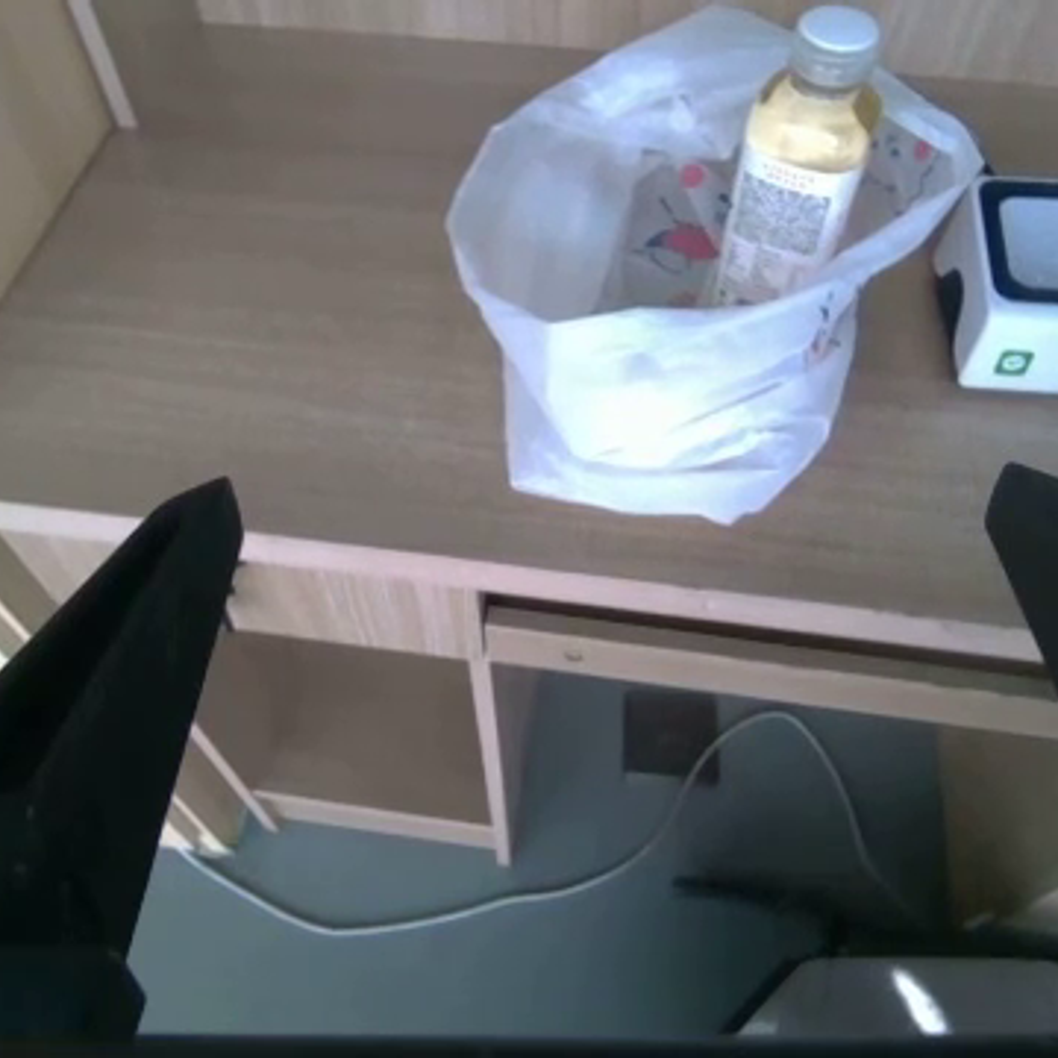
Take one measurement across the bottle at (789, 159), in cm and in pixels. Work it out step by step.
Actual span ≈ 5.8 cm
Edge pixels: (741, 147), (858, 176)
Span in pixels = sqrt((858 - 741)^2 + (176 - 147)^2) = 121 px
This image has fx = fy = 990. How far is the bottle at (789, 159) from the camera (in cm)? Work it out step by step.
Depth = focal length * actual span / span in pixels = 990 * 5.8 / 121 = 47.5 cm
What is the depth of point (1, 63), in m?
0.57
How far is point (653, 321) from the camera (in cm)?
42.8
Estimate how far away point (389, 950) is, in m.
1.06
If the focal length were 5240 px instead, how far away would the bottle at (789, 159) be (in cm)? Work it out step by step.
Depth = focal length * actual span / span in pixels = 5240 * 5.8 / 121 = 251.2 cm
